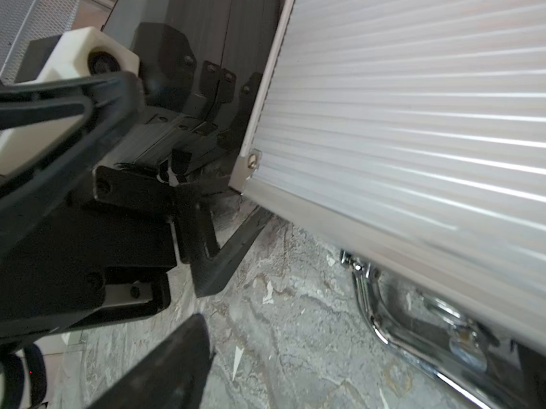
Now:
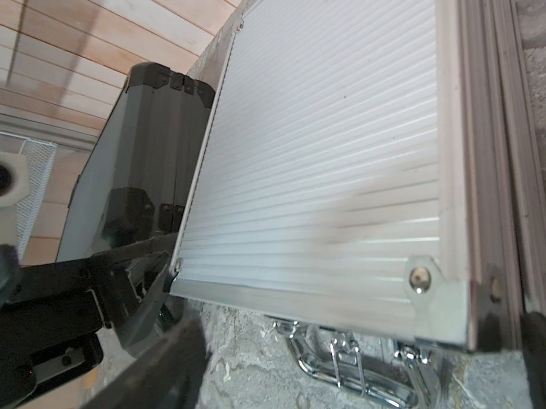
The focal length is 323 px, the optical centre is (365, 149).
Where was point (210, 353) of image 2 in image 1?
on the gripper
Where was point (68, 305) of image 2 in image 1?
moved
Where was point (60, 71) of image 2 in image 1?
out of view
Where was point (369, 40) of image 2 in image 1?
out of view
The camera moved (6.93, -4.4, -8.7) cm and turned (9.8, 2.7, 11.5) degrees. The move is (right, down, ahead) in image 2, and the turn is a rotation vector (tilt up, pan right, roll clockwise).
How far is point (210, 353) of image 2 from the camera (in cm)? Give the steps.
Match in image 1: it moves with the camera, so can't triangulate
Depth by eye ≈ 8.5 cm
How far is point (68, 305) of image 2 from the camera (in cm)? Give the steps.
Match in image 1: it moved, so can't triangulate
Depth by eye ≈ 20.7 cm
